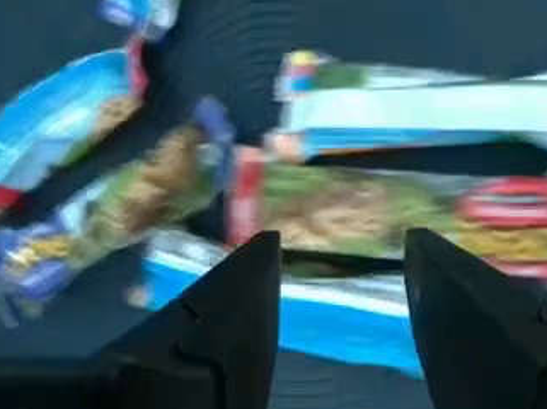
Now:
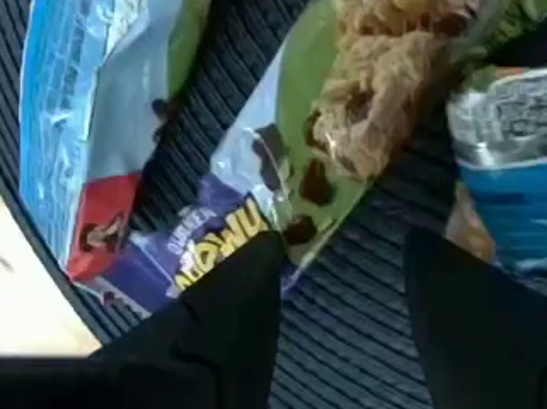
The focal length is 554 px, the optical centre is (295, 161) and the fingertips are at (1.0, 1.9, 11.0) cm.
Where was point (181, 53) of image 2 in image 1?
[75, 152]
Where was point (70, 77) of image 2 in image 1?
[20, 135]
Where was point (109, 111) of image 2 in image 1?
[28, 159]
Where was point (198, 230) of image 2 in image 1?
[36, 235]
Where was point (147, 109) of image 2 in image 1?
[46, 168]
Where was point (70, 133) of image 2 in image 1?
[2, 158]
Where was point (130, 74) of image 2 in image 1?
[49, 149]
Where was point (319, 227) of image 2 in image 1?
[88, 258]
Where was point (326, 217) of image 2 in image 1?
[94, 249]
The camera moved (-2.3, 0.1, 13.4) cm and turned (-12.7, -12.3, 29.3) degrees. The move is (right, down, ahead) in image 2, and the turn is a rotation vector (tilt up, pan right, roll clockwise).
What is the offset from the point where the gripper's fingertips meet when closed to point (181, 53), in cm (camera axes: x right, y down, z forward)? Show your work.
Same point in image 1: (75, 152)
Lens distortion: small
With the camera's turn undone = (75, 152) rotated by (12.7, 12.3, -29.3) degrees = (190, 112)
Disparity in y = 112 - 53 = 59 px
Pixels from centre = 112 - 161 = -49 px
Depth = (focal length * move down - pixels from centre * move ahead) / disparity = (554 * 0.1 - (-49) * 13.4) / 59 = (55.4 - (-656.6)) / 59 = 712 / 59 = 12.1 cm
Right of the camera = (x - centre x) * depth / focal length = (181 - 295) * 12.1 / 554 = -2.5 cm
Down from the camera = (y - centre y) * depth / focal length = (53 - 161) * 12.1 / 554 = -2.4 cm
From the fingertips = (right, down, depth) - fingertips = (-2.5, -2.4, 12.1) - (1.0, 1.9, 11.0) = (-3.5, -4.3, 1.1) cm
Is that point where the fingertips would close? no
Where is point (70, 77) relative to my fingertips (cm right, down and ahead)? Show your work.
Same point in image 1: (20, 135)
Lens distortion: small
With the camera's turn undone = (20, 135) rotated by (12.7, 12.3, -29.3) degrees = (141, 123)
Disparity in x = 141 - 70 = 71 px
Pixels from centre = 141 - 295 = -154 px
Depth = (focal length * move right - pixels from centre * move ahead) / disparity = (554 * (-2.3) - (-154) * 13.4) / 71 = (-1274.2 - (-2063.6)) / 71 = 789.4 / 71 = 11.1 cm
Right of the camera = (x - centre x) * depth / focal length = (70 - 295) * 11.1 / 554 = -4.5 cm
Down from the camera = (y - centre y) * depth / focal length = (77 - 161) * 11.1 / 554 = -1.7 cm
From the fingertips = (right, down, depth) - fingertips = (-4.5, -1.7, 11.1) - (1.0, 1.9, 11.0) = (-5.5, -3.6, 0.1) cm
Is that point where the fingertips would close? no
